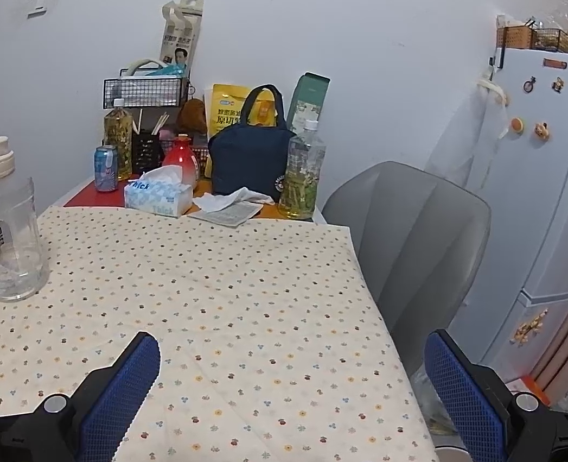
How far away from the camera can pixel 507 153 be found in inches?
40.02

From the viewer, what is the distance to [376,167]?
0.925 meters

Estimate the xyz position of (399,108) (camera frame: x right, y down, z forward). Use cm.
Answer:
(42.5, -45.6, 113.2)

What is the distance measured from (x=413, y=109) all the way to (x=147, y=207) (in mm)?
997

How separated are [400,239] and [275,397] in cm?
62.4

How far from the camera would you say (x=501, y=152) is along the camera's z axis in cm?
105.1

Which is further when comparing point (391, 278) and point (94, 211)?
point (391, 278)

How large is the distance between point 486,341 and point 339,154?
3.027 ft

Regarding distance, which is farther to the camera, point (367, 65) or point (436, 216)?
point (367, 65)

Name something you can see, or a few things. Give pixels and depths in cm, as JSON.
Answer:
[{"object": "bottle", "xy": [6, 230], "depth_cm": 33.7}]

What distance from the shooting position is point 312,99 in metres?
1.020

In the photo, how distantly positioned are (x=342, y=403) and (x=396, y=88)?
1.104 metres

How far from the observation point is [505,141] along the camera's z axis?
102.4 cm

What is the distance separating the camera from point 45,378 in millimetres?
278

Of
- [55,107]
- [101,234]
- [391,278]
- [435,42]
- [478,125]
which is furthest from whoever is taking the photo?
[478,125]

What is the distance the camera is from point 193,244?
23.89 inches

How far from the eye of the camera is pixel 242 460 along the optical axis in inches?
10.06

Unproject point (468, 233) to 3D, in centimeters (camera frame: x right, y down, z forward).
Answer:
(41.2, 0.4, 66.7)
